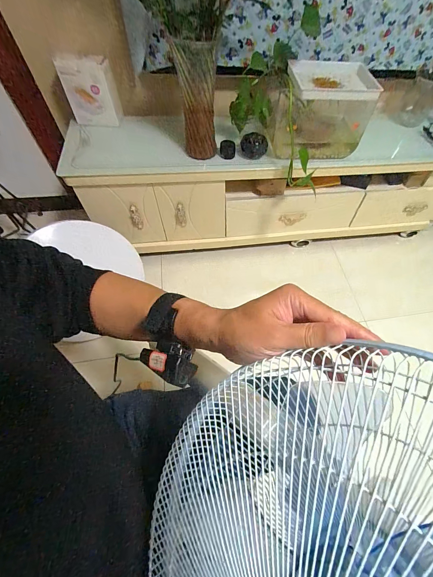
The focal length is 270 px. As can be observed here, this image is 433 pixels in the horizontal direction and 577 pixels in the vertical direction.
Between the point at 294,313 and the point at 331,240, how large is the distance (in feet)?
3.87

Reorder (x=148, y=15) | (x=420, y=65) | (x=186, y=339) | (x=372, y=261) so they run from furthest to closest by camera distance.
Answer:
(x=372, y=261), (x=420, y=65), (x=148, y=15), (x=186, y=339)

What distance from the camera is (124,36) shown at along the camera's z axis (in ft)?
3.13

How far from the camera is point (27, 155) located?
126.1 cm

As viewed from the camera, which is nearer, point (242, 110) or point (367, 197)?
point (242, 110)

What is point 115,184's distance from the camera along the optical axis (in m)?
0.94

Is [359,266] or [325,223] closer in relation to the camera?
[325,223]

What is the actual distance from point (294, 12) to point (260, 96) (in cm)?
27.3

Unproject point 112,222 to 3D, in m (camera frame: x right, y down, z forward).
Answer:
(-0.376, -0.245, 1.101)

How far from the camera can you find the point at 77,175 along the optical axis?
2.975 feet

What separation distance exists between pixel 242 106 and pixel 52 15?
0.69 meters

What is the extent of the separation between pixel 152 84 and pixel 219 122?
262mm

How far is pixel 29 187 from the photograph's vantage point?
1.34 metres

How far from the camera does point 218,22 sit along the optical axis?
0.77 metres

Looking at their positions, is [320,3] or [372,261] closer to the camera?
[320,3]

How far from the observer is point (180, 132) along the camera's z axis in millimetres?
1118

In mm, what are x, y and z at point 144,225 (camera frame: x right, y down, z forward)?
(-261, -237, 1101)

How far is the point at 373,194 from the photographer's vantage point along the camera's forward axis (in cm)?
108.8

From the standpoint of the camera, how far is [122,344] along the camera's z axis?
1047 millimetres

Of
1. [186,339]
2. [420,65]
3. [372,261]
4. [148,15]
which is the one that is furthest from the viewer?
[372,261]

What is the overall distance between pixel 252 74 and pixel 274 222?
0.49 metres

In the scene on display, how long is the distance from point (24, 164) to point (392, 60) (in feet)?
4.97

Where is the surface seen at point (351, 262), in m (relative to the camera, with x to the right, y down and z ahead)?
(0.697, -0.131, 1.311)
